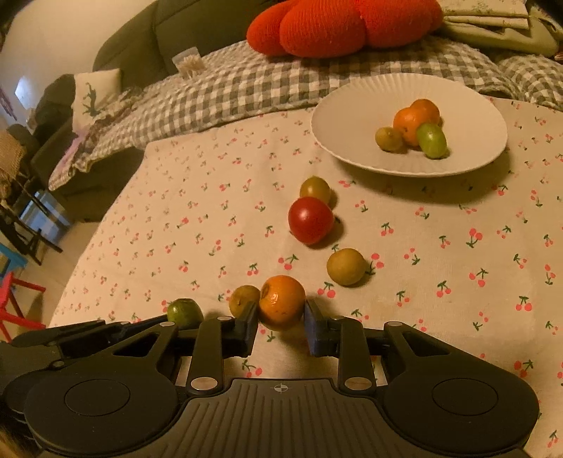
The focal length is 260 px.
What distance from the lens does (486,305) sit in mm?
136

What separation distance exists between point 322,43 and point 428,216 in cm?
27.7

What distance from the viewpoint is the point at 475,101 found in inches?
8.07

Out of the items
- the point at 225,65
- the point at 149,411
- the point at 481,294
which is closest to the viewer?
the point at 149,411

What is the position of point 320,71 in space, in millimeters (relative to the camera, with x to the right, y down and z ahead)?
(58, -258, 332)

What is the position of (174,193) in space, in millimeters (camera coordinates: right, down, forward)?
(-154, -71, 351)

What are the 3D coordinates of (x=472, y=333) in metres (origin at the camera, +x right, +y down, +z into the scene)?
(0.124, 0.059, 0.131)

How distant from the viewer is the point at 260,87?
1.209 feet

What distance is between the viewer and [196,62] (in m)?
0.535

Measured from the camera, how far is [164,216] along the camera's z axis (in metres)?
0.326

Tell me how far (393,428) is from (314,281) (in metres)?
0.160

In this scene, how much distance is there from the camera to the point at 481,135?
0.624ft

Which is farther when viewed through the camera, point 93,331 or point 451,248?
point 451,248

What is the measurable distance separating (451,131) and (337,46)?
0.195 metres

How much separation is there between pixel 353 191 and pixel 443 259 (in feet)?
0.344

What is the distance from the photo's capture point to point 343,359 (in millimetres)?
69

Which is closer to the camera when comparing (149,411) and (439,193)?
(149,411)

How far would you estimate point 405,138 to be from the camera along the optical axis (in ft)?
0.747

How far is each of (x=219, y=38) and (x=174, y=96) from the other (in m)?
0.497

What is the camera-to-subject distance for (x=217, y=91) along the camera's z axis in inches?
15.84

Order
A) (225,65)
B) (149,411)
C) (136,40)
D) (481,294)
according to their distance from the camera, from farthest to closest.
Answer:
(136,40)
(225,65)
(481,294)
(149,411)

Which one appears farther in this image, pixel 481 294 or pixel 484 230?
pixel 484 230

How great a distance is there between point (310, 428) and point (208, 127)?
0.472m
